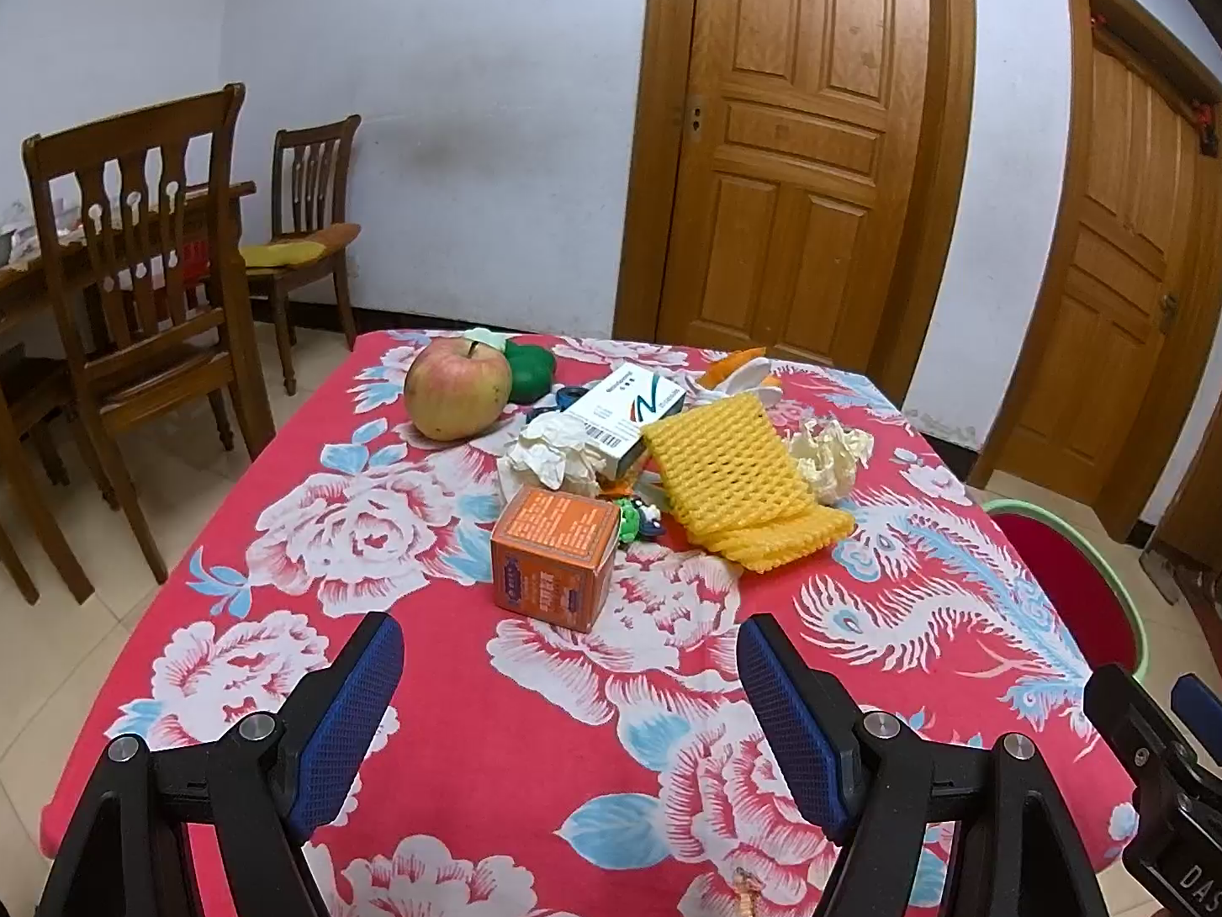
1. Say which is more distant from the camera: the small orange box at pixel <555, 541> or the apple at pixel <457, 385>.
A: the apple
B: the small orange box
A
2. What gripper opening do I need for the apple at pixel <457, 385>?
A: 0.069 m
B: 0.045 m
A
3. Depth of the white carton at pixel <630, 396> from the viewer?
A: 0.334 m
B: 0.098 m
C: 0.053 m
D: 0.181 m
A
